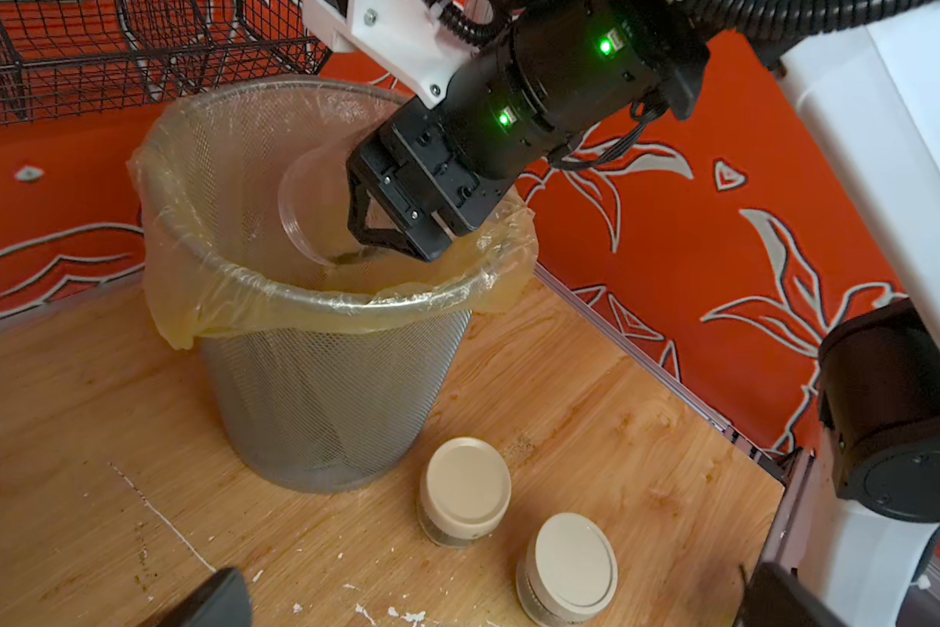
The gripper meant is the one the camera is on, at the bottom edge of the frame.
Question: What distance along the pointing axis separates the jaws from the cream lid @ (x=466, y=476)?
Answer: Roughly 28.6 cm

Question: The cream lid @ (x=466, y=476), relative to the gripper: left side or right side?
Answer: Left

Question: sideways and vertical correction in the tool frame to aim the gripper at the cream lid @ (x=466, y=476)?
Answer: Left 2.4 cm, then down 25.4 cm

